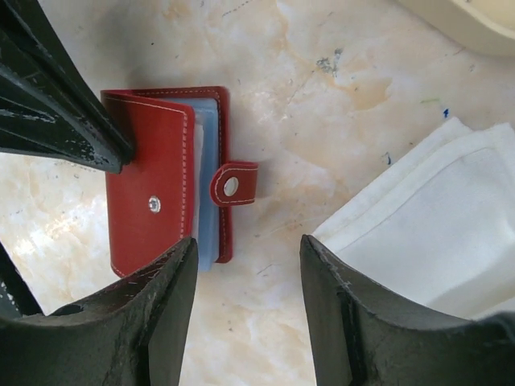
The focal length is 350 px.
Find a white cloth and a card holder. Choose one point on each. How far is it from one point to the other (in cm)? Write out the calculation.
White cloth: at (446, 231), depth ≈ 17.2 cm
Card holder: at (173, 193), depth ≈ 16.7 cm
Difference in the image plane ≈ 13.5 cm
Depth difference = 17.2 − 16.7 = 0.5 cm
Distance = √(difference in the image plane² + depth difference²) = √(13.5² + 0.5²) = 13.5 cm
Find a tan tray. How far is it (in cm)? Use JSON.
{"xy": [500, 27], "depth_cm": 11.9}
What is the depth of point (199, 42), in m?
0.19
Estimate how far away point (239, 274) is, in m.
0.22
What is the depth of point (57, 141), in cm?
15.3
